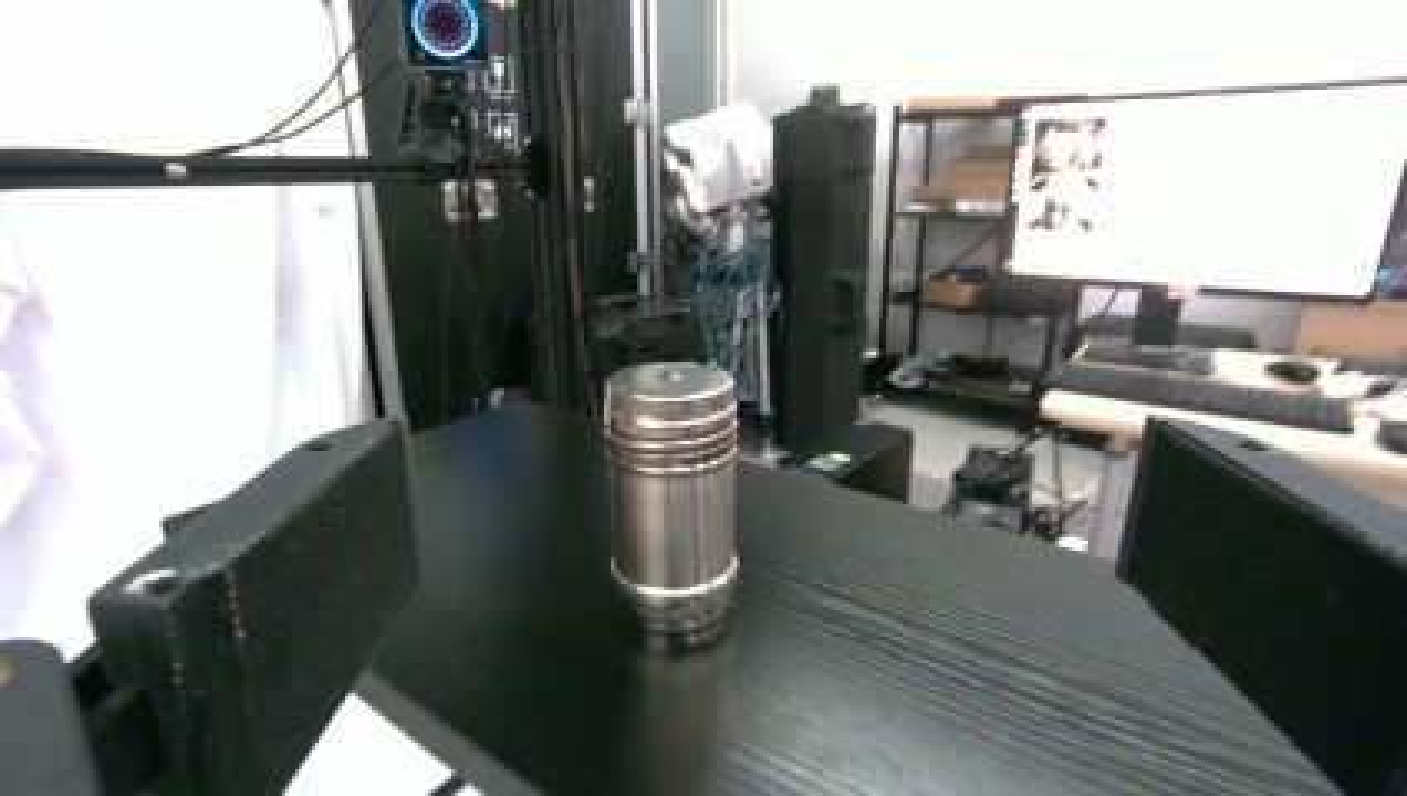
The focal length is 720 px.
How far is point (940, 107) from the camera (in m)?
2.748
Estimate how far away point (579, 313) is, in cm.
143.3
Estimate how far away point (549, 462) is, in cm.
35.9
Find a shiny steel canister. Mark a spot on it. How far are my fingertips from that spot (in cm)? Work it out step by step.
Where the fingertips would meet: pixel (760, 437), depth ≈ 11.2 cm
Shiny steel canister: pixel (671, 406), depth ≈ 20.7 cm
Forward = object depth − fingertip depth = 20.7 − 11.2 = 9.5 cm
Right of the fingertips ≈ -1.8 cm
Down from the fingertips ≈ -0.3 cm
Distance = √(forward² + right² + down²) = √(9.5² + (-1.8)² + (-0.3)²) = 9.7 cm
